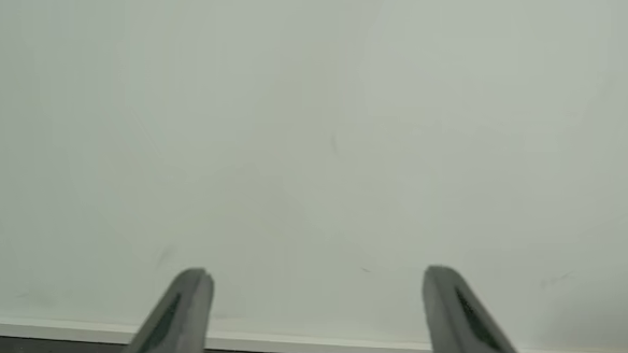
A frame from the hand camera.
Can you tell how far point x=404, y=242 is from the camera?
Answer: Looks like 71.4cm.
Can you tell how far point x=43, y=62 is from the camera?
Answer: Looks like 58.8cm.
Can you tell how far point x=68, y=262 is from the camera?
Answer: Looks like 68.4cm.
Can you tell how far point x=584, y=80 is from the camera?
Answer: Looks like 64.6cm.
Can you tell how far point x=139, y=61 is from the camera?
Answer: Looks like 59.7cm.
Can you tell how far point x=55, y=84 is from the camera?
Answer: Looks like 59.8cm.
